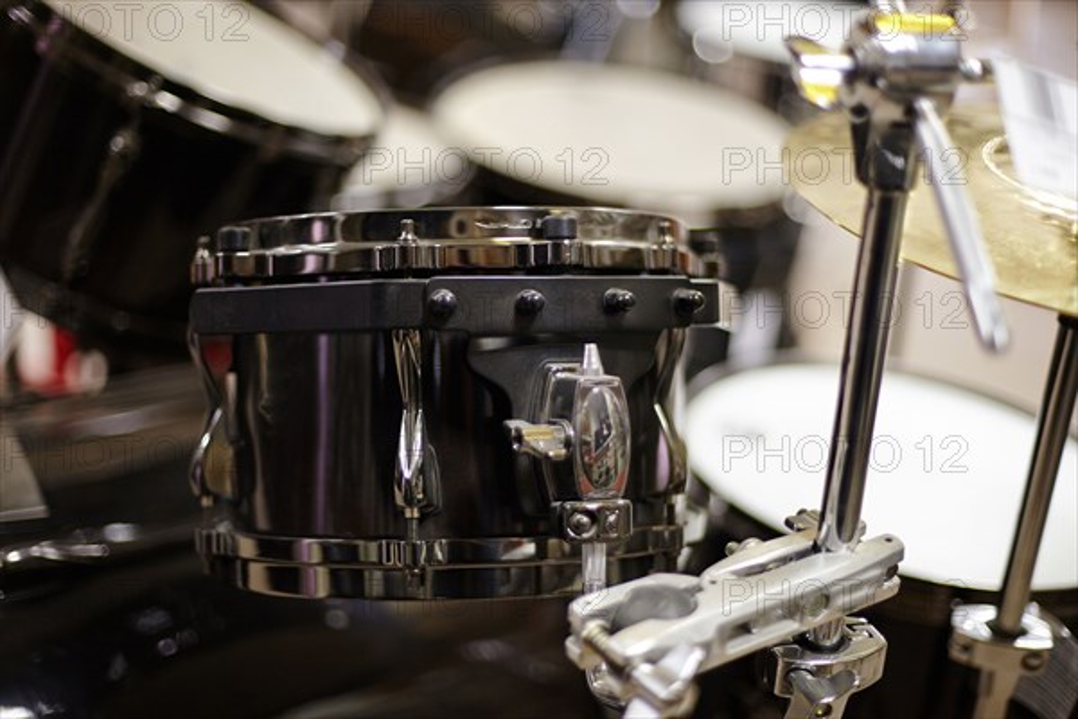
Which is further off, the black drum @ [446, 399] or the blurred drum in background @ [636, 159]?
the blurred drum in background

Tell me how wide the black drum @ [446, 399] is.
27.3 centimetres

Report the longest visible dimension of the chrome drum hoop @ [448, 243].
25.6 centimetres

